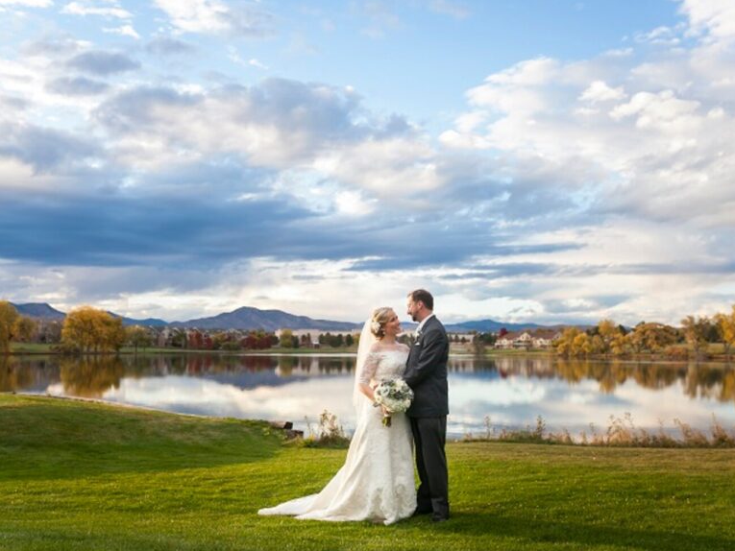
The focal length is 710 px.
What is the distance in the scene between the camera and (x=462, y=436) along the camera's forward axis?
2795 cm

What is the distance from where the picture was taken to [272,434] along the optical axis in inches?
987

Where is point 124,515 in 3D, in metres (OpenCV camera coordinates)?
(-3.80, 3.77, 11.14)

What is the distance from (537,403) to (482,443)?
25149mm

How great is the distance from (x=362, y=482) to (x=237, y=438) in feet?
46.2

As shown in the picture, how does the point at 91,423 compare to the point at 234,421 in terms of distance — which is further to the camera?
the point at 234,421

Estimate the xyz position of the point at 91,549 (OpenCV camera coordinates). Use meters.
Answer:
(-2.87, 2.86, 7.43)

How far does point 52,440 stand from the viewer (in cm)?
1929

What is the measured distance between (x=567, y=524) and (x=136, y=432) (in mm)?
15626

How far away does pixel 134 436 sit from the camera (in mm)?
21170

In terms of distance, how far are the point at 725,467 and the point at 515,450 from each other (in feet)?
16.1

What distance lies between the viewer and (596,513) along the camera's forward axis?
10.0 metres

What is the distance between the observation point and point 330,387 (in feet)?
181

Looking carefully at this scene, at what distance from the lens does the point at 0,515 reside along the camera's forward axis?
11195 mm

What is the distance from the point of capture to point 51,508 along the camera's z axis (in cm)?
1185

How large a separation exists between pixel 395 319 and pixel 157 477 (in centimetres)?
759

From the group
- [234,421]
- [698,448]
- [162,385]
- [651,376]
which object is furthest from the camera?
[651,376]

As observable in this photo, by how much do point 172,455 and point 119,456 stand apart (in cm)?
143

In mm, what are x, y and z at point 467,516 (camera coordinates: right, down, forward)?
(1372, 3321, 9782)

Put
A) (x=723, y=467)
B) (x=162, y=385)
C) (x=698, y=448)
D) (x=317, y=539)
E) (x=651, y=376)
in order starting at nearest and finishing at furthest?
1. (x=317, y=539)
2. (x=723, y=467)
3. (x=698, y=448)
4. (x=162, y=385)
5. (x=651, y=376)

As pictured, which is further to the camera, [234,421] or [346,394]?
[346,394]

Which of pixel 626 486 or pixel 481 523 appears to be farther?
pixel 626 486

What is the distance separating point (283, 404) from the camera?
42.6 metres
